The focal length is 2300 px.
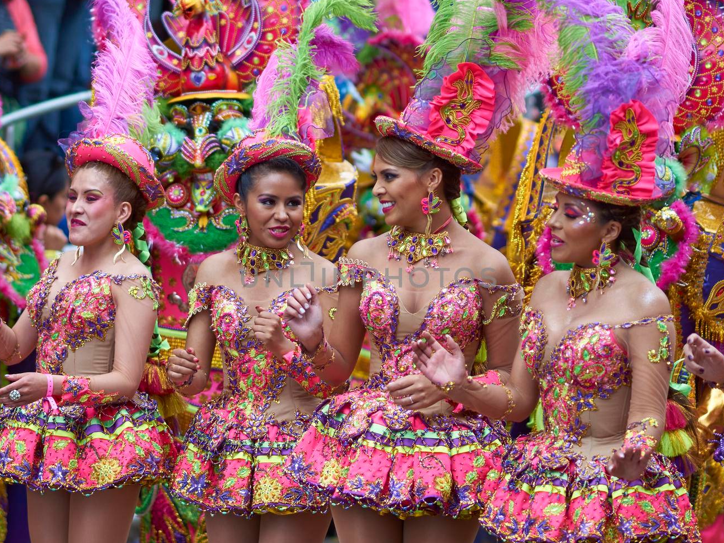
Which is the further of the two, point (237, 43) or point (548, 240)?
point (237, 43)

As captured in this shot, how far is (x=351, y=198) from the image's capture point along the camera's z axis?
10.8m

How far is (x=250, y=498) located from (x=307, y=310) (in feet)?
2.34

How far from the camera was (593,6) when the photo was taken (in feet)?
21.9

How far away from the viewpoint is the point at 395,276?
23.7 ft

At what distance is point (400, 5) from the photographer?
11.9 meters

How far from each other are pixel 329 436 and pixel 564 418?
964 millimetres

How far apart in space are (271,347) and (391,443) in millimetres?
674

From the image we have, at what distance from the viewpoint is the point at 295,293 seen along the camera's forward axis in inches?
277

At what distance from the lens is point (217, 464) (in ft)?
24.7

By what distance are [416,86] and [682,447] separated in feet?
4.79

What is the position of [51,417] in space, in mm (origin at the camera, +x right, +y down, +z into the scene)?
(-1039, 488, 7704)

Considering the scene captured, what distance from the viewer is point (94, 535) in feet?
25.0

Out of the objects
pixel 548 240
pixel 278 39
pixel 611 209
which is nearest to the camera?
pixel 611 209

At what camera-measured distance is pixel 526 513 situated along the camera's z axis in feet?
20.4

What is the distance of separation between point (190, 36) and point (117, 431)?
3.01 metres

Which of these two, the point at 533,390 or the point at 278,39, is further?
the point at 278,39

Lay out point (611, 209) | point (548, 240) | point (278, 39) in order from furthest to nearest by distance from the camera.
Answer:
1. point (278, 39)
2. point (548, 240)
3. point (611, 209)

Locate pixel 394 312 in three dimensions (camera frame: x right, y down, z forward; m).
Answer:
(0.10, 0.13, 7.09)

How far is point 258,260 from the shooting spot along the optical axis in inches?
305

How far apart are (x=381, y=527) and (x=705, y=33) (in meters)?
2.82

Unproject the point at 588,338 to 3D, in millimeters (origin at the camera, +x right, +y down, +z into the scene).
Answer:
(617, 182, 6268)
